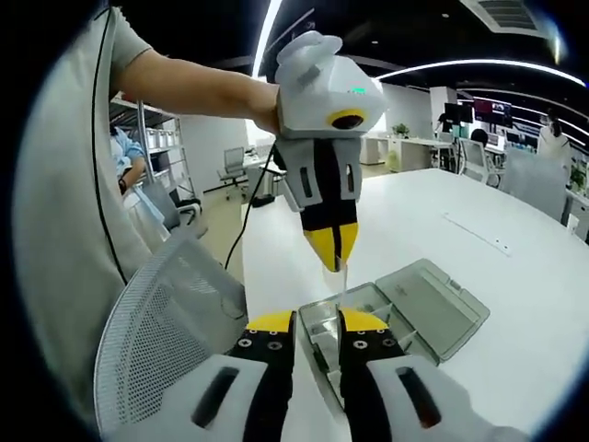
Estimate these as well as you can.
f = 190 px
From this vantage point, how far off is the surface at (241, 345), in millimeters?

69

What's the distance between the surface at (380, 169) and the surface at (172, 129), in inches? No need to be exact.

173

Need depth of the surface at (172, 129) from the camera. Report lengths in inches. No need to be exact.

99

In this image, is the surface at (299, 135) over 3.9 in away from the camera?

Yes.

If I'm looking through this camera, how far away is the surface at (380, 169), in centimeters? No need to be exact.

413

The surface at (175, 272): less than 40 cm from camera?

Yes.

